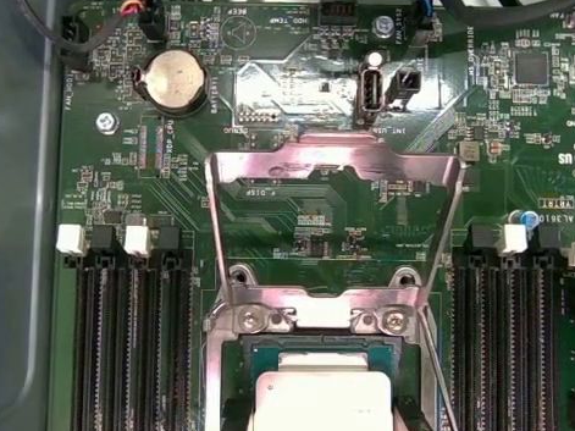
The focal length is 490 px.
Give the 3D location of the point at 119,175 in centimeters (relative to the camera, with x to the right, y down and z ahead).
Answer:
(-5.7, -1.4, 16.6)

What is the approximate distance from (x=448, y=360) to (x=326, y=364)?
41mm

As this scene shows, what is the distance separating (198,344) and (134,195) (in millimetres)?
54

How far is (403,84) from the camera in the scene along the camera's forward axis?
15.9 cm

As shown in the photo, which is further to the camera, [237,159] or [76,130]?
[76,130]

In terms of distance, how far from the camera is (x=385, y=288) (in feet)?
0.522

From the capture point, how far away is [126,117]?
16.7 centimetres

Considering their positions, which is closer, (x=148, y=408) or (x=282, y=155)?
(x=282, y=155)

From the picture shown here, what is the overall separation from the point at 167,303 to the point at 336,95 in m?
0.090

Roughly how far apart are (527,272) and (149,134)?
0.134 meters

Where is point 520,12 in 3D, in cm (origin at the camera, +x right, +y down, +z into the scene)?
(7.8, -6.8, 15.9)

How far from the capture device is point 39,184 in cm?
15.9

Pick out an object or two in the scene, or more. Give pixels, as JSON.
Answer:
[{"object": "cpu cover", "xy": [335, 162]}]

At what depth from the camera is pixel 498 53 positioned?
0.548ft

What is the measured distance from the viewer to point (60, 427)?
158 mm

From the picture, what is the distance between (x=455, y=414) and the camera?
15.6cm

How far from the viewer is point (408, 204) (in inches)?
6.44
